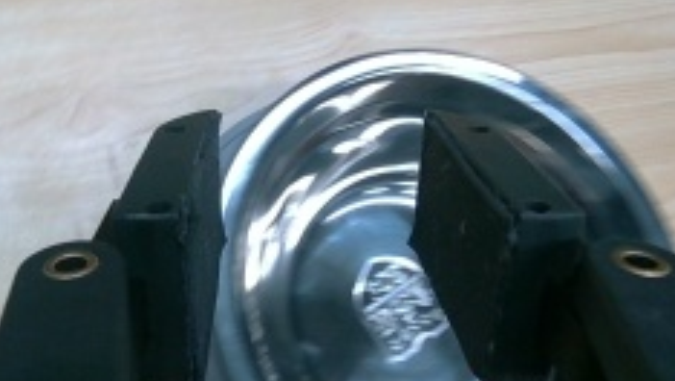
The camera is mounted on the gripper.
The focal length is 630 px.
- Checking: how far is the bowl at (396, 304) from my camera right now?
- 20.1 cm
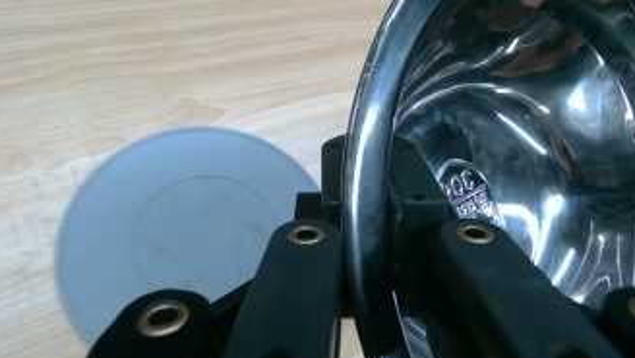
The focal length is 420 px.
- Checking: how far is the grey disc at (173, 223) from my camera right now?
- 25.8 cm
